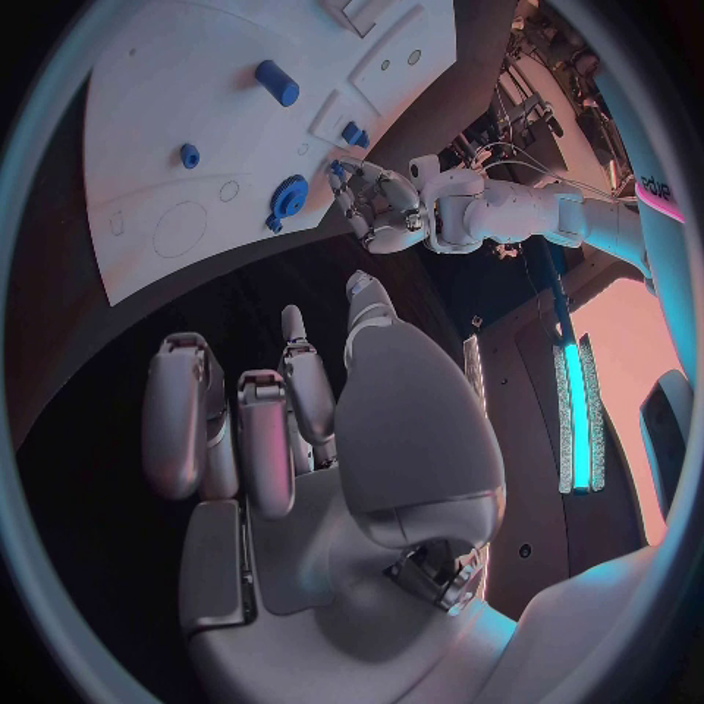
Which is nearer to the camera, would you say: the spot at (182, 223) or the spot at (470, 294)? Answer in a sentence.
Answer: The closer one is the spot at (182, 223).
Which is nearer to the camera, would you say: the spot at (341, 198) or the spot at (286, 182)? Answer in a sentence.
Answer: The closer one is the spot at (286, 182).
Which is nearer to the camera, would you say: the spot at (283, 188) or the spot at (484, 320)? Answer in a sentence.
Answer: The closer one is the spot at (283, 188).
